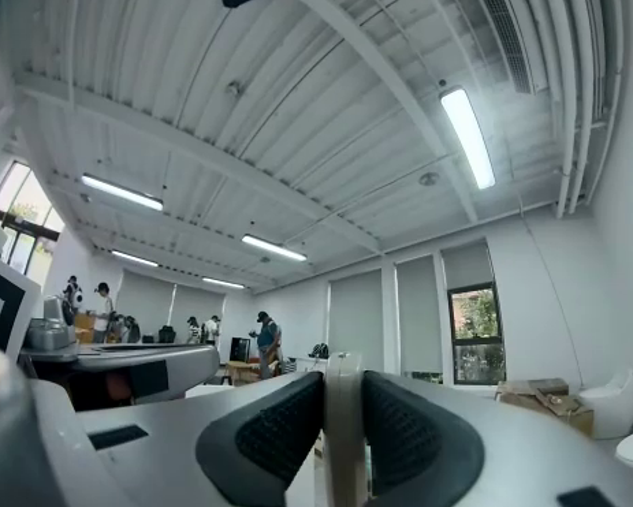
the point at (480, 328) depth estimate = 2.55 metres
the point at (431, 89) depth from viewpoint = 1.40 metres
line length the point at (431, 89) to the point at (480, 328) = 3.32 metres
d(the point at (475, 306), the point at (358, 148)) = 2.98 metres
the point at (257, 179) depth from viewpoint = 2.53 metres
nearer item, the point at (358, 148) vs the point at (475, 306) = The point at (358, 148)
